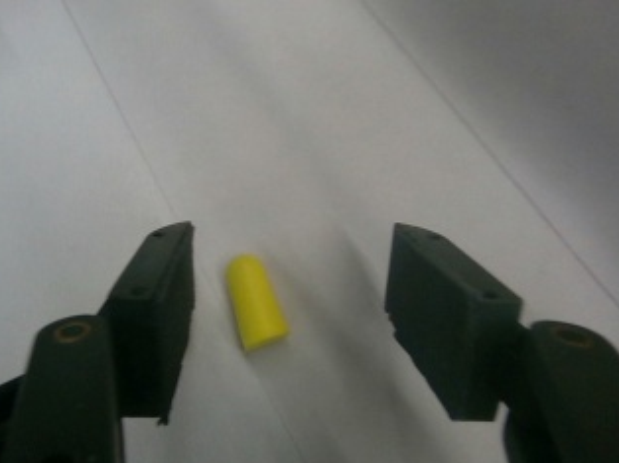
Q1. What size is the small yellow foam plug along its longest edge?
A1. About 2 cm.

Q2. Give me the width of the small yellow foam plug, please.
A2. About 1 cm.

